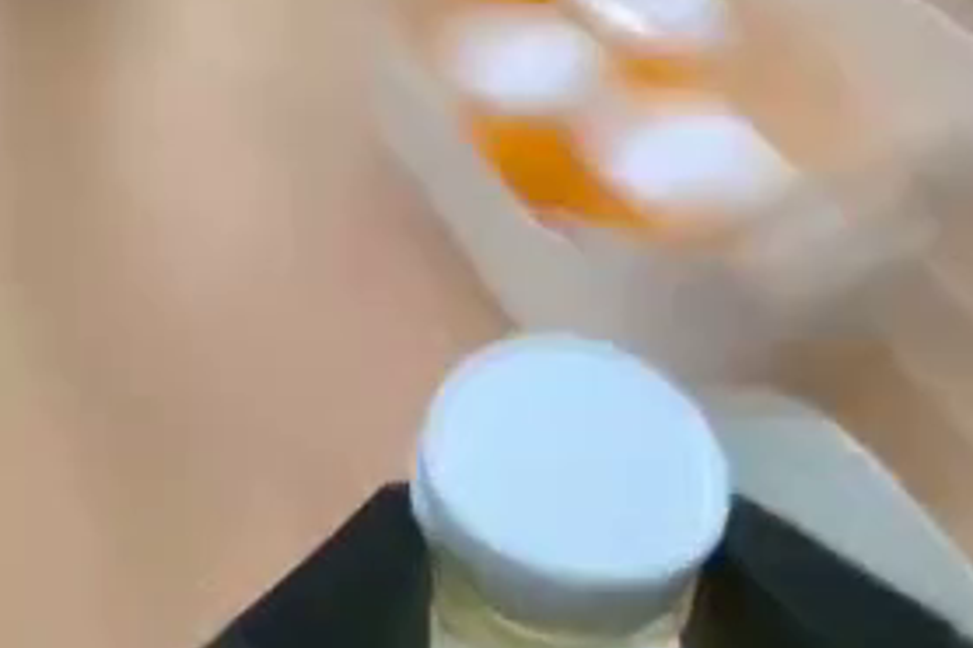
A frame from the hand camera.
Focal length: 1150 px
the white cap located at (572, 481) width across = 2.5 centimetres
